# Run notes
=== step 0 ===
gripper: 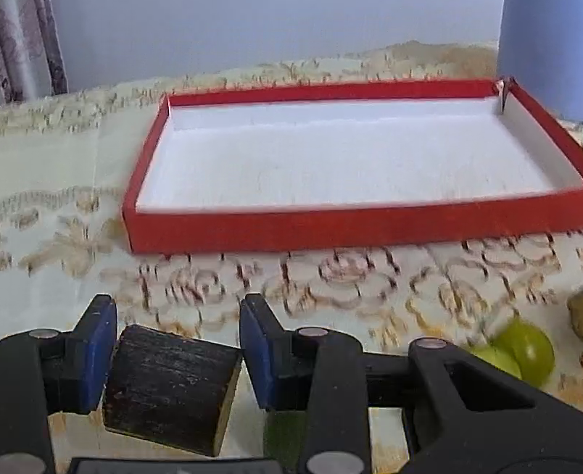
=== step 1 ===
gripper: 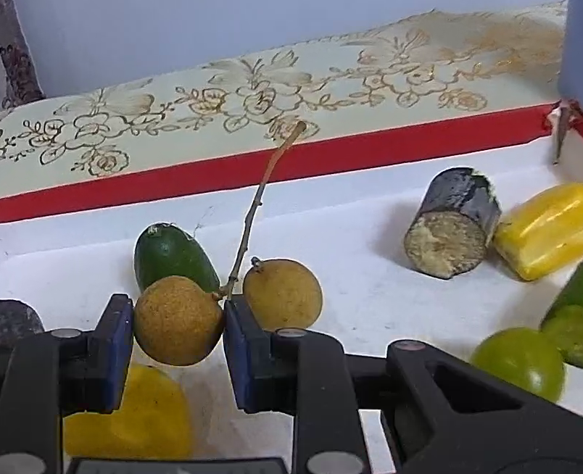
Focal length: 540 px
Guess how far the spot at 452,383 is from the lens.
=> around 9.0 cm
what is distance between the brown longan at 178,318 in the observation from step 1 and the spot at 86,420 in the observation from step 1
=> around 5.6 cm
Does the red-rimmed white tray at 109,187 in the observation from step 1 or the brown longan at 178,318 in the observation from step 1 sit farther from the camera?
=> the red-rimmed white tray
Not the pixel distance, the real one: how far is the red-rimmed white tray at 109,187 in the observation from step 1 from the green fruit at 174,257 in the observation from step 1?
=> around 7.4 cm
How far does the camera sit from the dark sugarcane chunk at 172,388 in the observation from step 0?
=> around 12.4 cm
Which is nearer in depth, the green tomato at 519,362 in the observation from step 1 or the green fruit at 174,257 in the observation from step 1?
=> the green tomato
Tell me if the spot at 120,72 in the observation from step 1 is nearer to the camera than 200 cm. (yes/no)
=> yes
